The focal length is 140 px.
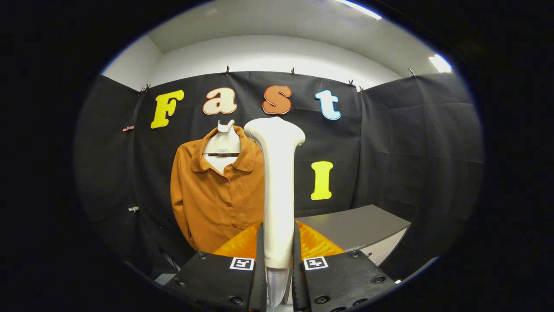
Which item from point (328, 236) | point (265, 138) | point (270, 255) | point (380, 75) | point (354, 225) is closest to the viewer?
point (270, 255)

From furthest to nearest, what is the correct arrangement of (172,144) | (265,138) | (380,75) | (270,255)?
(380,75), (172,144), (265,138), (270,255)

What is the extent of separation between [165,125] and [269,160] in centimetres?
102.2

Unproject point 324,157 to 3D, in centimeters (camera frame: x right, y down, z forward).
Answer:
(31.4, -3.9, 97.9)

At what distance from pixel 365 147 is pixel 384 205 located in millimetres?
563

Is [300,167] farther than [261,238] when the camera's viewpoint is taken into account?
Yes

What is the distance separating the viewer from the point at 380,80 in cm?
110.5

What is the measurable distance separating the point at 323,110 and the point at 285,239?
3.380ft

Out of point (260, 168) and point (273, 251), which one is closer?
point (273, 251)

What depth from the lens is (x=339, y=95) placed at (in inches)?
38.82

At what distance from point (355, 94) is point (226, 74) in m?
1.107

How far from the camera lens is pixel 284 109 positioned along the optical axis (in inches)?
35.64

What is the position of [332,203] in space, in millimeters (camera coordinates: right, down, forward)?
(406, 371, 1008)

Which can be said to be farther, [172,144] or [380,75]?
[380,75]

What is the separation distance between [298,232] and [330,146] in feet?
3.160

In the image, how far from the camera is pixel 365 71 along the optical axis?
1073mm

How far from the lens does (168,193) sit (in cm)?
72.3

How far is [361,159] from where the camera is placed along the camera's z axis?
102.7 centimetres

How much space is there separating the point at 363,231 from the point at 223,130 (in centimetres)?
68.4

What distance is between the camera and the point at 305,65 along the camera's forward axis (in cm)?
95.5

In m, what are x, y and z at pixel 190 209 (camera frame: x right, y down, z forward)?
(-0.319, 0.193, 0.405)

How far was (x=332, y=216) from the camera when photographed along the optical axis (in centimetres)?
59.9

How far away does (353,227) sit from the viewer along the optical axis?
1.539ft
